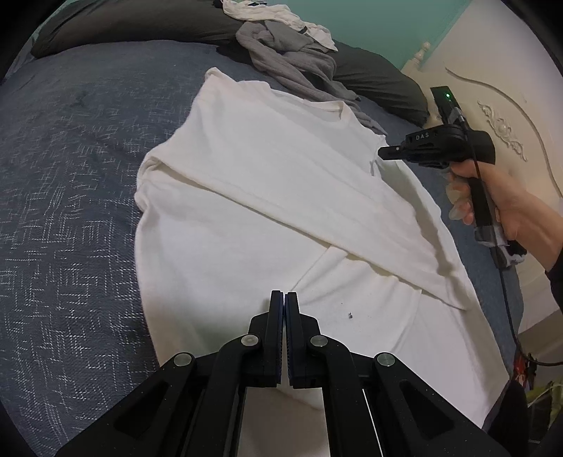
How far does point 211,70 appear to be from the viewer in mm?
221

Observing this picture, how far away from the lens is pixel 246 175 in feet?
0.513

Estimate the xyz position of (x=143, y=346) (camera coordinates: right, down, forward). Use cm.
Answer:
(-7.0, 5.5, 8.3)

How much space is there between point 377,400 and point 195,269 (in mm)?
107

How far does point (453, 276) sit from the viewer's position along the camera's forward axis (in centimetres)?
24.1

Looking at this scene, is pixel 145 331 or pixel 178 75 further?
pixel 178 75

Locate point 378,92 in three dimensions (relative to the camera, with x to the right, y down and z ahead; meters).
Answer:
(0.403, -0.609, 0.688)

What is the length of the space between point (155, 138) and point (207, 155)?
5.7cm

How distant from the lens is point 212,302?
10.7 centimetres

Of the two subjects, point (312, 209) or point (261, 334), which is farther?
point (312, 209)

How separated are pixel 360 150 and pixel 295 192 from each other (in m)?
0.218

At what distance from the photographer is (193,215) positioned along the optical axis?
128mm

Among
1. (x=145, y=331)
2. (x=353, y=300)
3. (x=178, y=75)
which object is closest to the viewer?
(x=145, y=331)

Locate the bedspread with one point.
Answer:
(70, 211)

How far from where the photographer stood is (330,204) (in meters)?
0.179

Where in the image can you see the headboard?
(500, 105)

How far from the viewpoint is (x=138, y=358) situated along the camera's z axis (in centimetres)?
7.9

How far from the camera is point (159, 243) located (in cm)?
10.8

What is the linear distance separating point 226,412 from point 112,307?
3.37 inches
